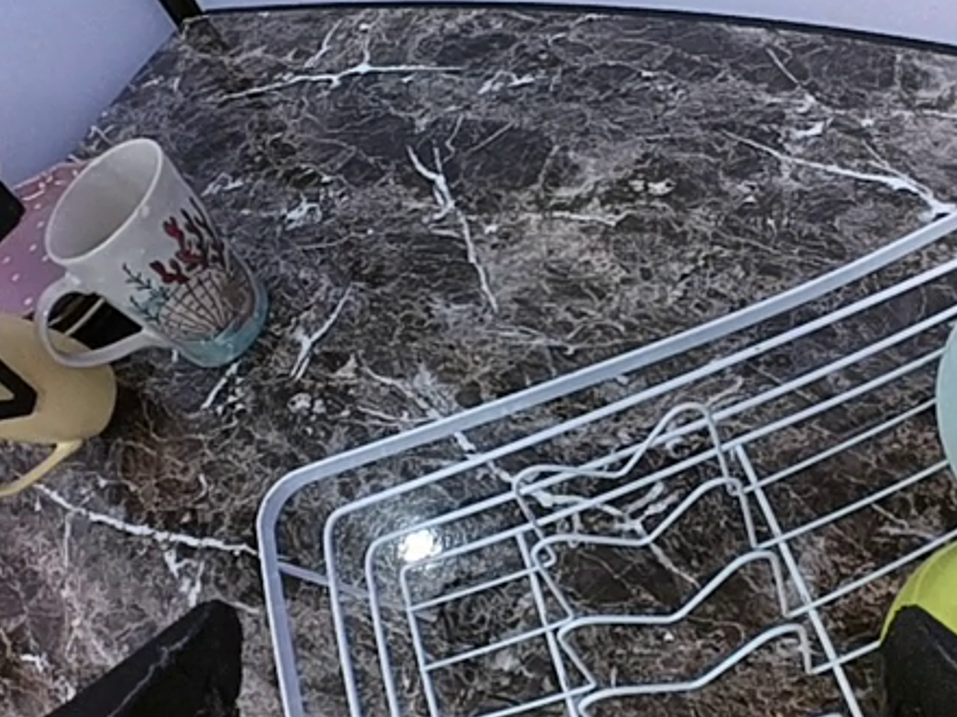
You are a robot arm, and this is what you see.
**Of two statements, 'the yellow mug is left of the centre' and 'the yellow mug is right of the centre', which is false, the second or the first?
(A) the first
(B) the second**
B

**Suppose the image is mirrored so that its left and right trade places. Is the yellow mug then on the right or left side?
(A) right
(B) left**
A

